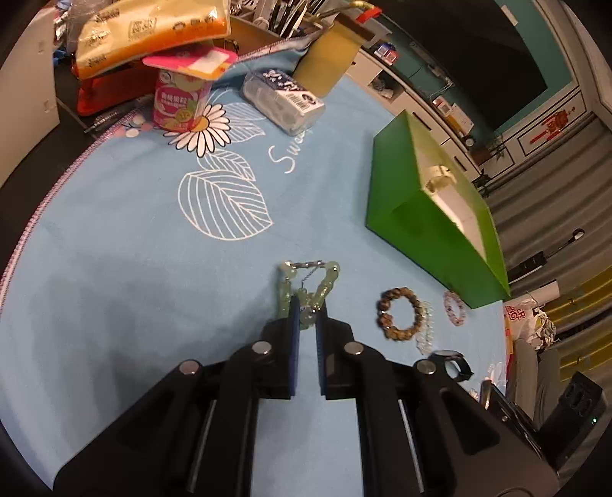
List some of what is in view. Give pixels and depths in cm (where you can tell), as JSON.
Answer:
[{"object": "green bead bracelet", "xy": [323, 283]}, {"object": "tissue pack", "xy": [283, 101], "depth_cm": 20.9}, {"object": "pink cup", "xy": [179, 101], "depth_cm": 13.6}]

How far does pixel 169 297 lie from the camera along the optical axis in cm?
11.7

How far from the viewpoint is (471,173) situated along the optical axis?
184.4 cm

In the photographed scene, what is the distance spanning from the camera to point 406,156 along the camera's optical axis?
0.739ft

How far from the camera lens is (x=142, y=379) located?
0.291ft

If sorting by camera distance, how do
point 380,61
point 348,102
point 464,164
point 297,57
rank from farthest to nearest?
point 464,164 → point 380,61 → point 348,102 → point 297,57

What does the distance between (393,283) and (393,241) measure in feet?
0.150

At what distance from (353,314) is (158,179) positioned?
18.2 centimetres

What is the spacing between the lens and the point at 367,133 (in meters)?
0.341

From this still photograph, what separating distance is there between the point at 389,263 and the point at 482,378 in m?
0.308

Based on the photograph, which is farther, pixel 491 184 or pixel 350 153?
pixel 491 184

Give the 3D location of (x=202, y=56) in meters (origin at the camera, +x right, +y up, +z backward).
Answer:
(-0.079, 0.142, -0.124)

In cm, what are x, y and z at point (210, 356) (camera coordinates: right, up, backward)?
(-5.5, -6.6, -11.7)

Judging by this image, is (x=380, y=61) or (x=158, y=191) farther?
(x=380, y=61)

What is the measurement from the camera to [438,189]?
355mm

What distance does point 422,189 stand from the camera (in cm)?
17.9

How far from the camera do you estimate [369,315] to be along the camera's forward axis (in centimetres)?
19.1

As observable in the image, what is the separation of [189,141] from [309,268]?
5.59 inches
